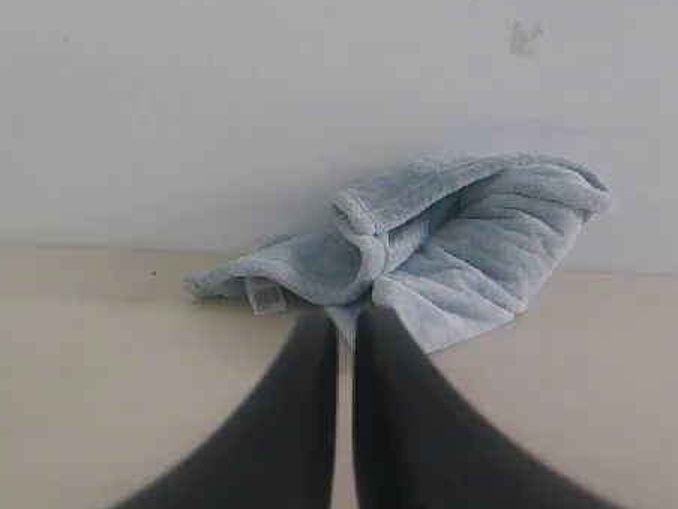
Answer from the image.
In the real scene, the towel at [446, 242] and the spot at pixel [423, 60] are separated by 6.2 inches, point to point.
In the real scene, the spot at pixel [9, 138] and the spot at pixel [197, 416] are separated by 12.3 inches, point to point.
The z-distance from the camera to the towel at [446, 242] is 23.9 inches.
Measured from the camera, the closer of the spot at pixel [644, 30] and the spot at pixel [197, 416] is the spot at pixel [197, 416].
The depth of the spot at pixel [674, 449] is 19.1 inches.
